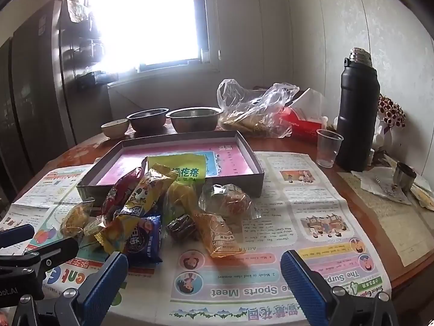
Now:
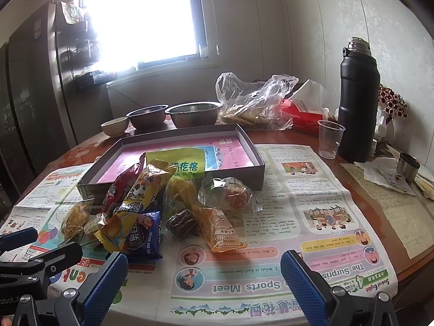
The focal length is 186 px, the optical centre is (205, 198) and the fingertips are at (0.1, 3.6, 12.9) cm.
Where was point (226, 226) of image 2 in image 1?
[226, 233]
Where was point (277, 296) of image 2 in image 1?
[274, 301]
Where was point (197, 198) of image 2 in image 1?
[197, 204]
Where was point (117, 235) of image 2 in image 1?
[118, 238]
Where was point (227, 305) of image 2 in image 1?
[226, 309]
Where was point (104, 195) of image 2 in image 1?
[104, 197]
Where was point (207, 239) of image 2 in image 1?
[207, 244]
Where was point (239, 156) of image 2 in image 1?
[238, 163]
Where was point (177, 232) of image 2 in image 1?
[177, 237]
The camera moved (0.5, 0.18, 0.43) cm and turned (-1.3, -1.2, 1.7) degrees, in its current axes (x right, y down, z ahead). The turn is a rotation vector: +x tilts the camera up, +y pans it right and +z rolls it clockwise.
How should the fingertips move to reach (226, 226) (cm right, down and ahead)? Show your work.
Same point in image 1: (226, 233)
Lens distortion: small
Corrected for the turn = (226, 233) rotated by (1.3, 1.2, -1.7) degrees = (231, 228)
Parallax in x = 231 - 226 = 5 px, too small to triangulate
Depth: about 18.4 cm
Right of the camera = (x - centre x) * depth / focal length = (226 - 205) * 18.4 / 186 = 2.1 cm
Down from the camera = (y - centre y) * depth / focal length = (226 - 198) * 18.4 / 186 = 2.8 cm
From the fingertips = (right, down, depth) - fingertips = (2.1, 2.8, 18.4) - (0.1, 3.6, 12.9) = (2.0, -0.8, 5.5) cm
Between the fingers? no
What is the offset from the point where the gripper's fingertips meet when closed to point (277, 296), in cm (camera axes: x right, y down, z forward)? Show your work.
Same point in image 1: (274, 301)
Lens distortion: too large to triangulate
Depth: about 14.1 cm
Right of the camera: about 6.4 cm
Down from the camera: about 8.8 cm
From the fingertips = (right, down, depth) - fingertips = (6.4, 8.8, 14.1) - (0.1, 3.6, 12.9) = (6.3, 5.2, 1.2) cm
Between the fingers? no
